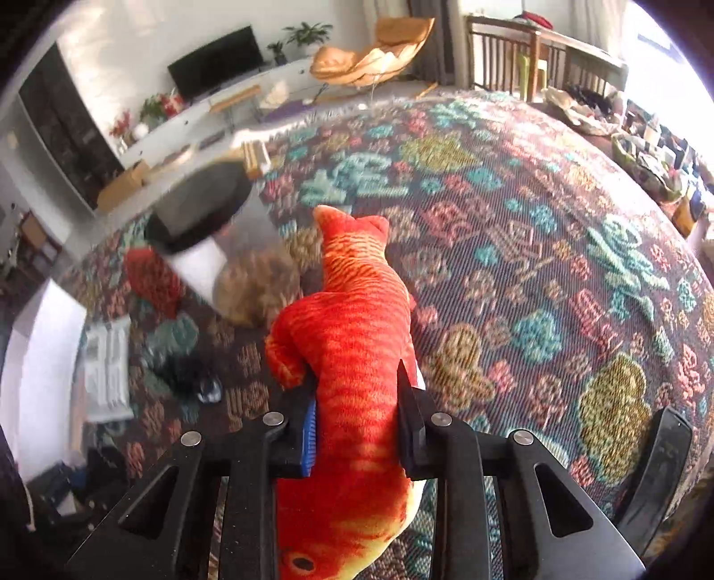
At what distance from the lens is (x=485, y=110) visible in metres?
0.38

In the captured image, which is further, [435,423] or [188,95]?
[188,95]

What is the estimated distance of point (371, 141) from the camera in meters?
0.36

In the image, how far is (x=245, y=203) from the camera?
155 mm

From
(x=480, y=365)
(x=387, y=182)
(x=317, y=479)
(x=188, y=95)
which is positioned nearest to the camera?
(x=317, y=479)

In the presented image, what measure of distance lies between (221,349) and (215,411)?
56 mm

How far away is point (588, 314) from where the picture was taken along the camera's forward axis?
169 mm

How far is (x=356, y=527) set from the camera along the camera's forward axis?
65mm

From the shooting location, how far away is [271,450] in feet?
0.22

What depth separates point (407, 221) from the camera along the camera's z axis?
25.8 centimetres

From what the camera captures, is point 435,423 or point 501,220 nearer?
point 435,423

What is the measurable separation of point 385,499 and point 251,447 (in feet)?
0.15

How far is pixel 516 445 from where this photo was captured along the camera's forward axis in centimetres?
5.9

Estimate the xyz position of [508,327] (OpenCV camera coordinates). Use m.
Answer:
(0.117, 0.024, 0.183)

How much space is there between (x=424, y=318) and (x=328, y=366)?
0.12 metres

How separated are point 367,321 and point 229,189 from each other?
0.369ft

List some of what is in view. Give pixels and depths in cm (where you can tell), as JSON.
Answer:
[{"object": "patterned cloth", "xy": [513, 268], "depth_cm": 20.8}, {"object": "dark phone", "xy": [656, 469]}, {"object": "orange-red plush fish", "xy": [353, 304], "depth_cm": 11.4}]

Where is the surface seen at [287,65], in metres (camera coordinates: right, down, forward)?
(-0.594, -2.086, 1.798)
